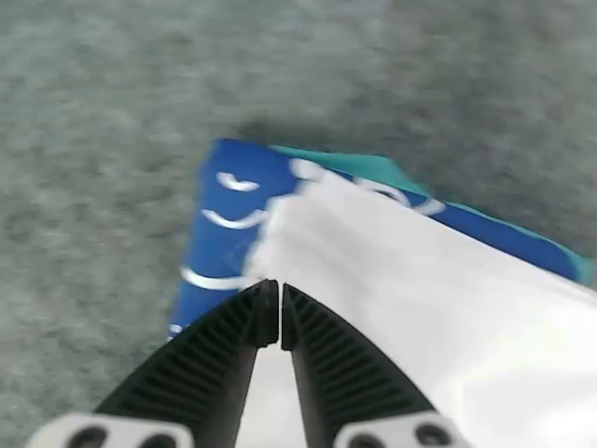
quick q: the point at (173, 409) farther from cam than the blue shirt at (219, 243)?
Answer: No
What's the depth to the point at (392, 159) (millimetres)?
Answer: ~187 mm
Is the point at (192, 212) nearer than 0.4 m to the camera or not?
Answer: Yes
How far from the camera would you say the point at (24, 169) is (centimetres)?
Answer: ~16.6 cm
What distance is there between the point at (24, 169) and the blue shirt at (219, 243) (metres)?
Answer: ~0.086 m
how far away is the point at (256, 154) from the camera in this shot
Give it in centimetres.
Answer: ~14.8 cm
